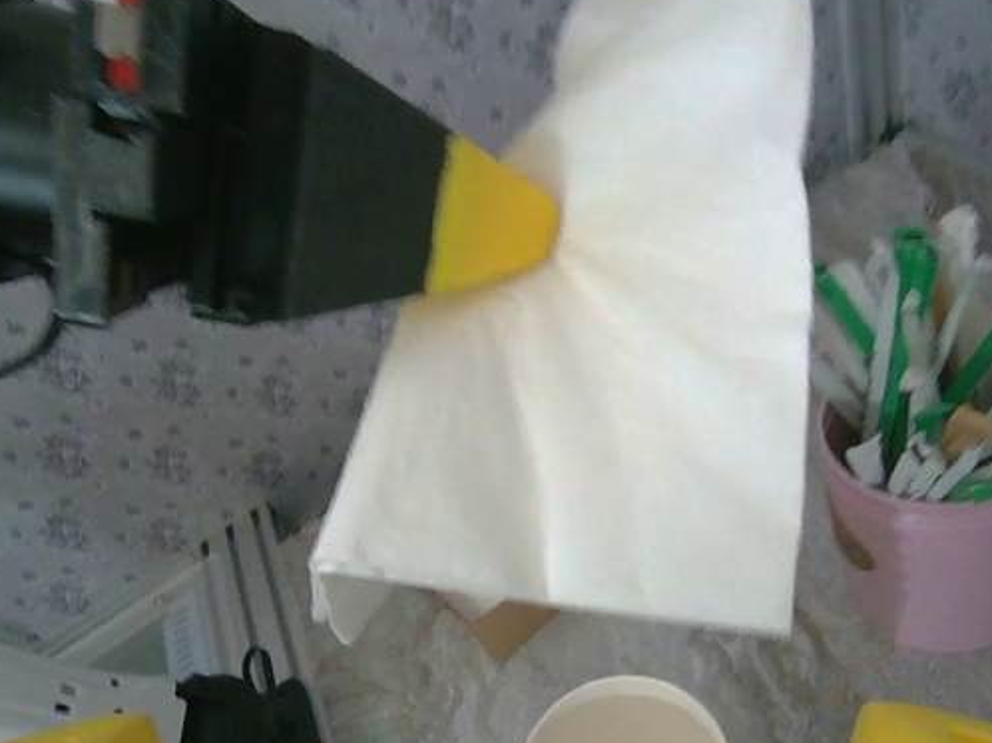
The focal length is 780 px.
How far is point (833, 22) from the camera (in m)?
0.71
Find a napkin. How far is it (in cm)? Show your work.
Position in the image: (636, 353)
Edge pixels: (405, 304), (809, 319)
Apparent size = √((809 − 405)² + (319 − 304)²) = 404 px
Actual size ≈ 9.5 cm
Depth = focal length × actual size ÷ apparent size = 780 × 9.5 ÷ 404 = 18.3 cm
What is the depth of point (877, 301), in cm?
37.2
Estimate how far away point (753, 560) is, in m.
0.15
